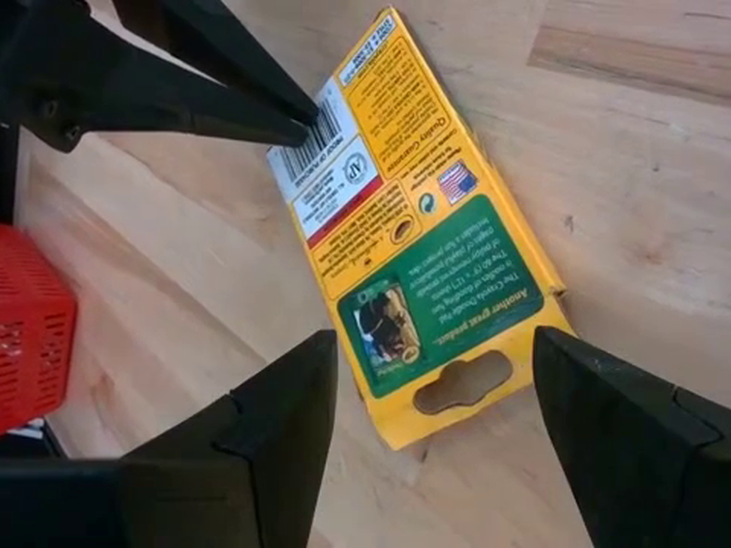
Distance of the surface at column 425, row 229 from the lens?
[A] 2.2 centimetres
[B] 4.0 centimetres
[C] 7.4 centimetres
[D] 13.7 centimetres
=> D
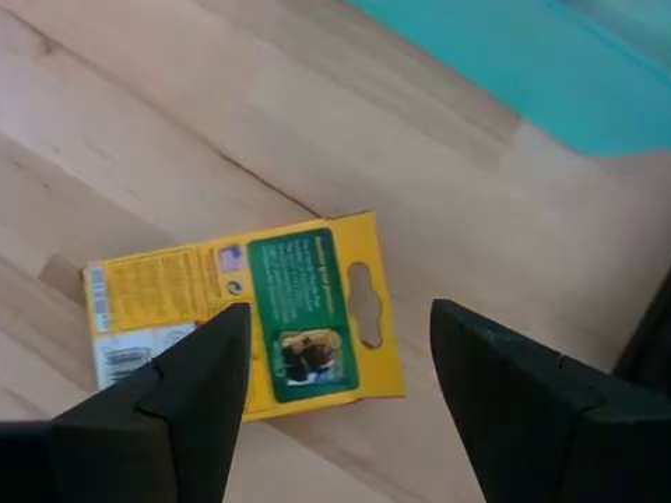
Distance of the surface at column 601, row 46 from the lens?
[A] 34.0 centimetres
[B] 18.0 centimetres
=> B
